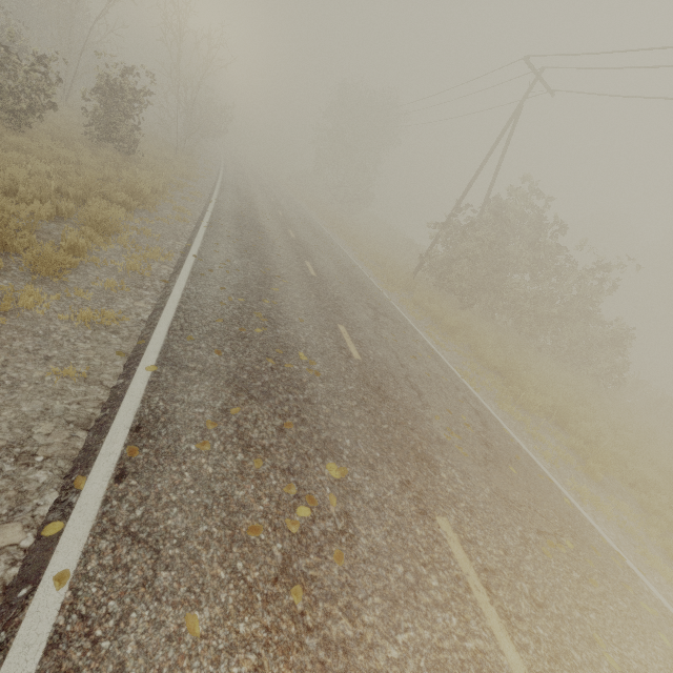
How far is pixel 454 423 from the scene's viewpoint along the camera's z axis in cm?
644

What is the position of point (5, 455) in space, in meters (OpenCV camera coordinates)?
(-2.84, 1.03, 2.89)

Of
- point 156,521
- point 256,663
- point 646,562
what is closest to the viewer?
point 256,663

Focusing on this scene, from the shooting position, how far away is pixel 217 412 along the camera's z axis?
4.08m

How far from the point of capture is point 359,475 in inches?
162

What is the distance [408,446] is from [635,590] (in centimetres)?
357

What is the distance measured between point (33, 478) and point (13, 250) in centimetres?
459

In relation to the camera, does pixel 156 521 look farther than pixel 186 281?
No

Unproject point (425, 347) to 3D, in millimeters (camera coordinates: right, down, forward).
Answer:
(2630, 327, 9961)

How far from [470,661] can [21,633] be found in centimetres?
323

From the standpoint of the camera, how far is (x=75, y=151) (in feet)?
38.5

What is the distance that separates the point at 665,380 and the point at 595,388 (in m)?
23.5

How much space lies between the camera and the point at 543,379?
12461mm

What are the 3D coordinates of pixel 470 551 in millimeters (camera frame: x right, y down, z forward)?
(1523, 2443, 3822)

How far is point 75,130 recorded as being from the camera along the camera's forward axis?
1479 cm

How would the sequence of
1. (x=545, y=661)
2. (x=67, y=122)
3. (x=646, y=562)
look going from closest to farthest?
(x=545, y=661) → (x=646, y=562) → (x=67, y=122)

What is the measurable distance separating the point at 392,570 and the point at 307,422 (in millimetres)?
1964

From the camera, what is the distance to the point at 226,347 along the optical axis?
5.38 metres

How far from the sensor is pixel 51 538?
2.45 metres

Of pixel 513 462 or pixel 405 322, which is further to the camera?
pixel 405 322

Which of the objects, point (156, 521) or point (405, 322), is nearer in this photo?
point (156, 521)

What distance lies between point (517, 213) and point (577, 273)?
4360 mm

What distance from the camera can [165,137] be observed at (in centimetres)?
3189
